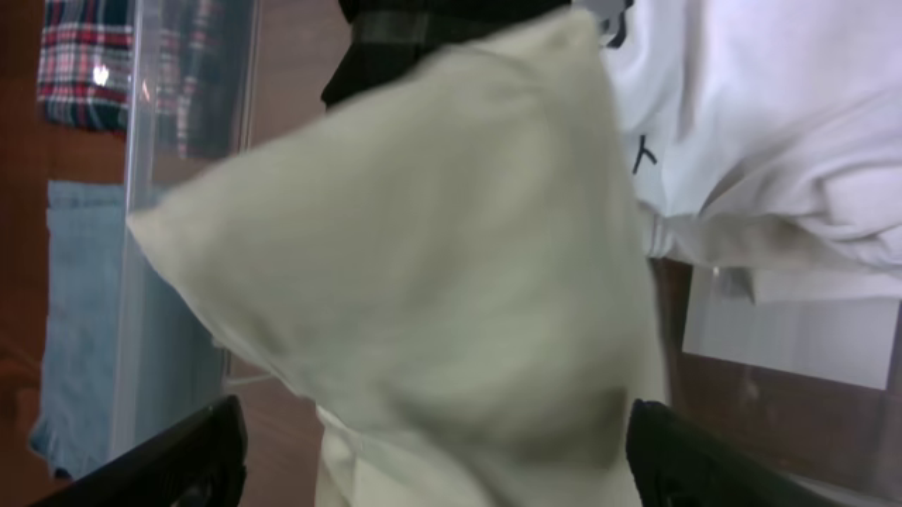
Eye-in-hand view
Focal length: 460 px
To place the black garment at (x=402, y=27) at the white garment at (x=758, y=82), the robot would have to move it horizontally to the right in the image.
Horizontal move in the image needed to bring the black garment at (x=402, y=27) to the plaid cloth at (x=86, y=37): left.
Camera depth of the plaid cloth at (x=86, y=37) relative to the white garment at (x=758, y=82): farther.
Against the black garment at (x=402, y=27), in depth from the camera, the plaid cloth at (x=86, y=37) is farther.
